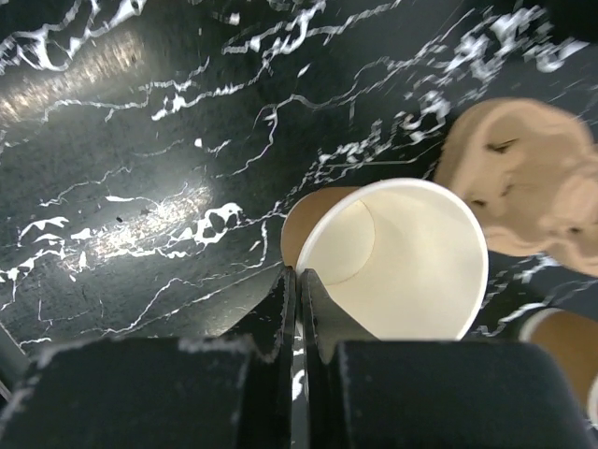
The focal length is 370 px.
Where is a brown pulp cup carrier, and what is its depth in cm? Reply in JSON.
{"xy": [519, 159], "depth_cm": 29.6}
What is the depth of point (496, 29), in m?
0.296
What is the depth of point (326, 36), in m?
0.273
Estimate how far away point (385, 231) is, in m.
0.212
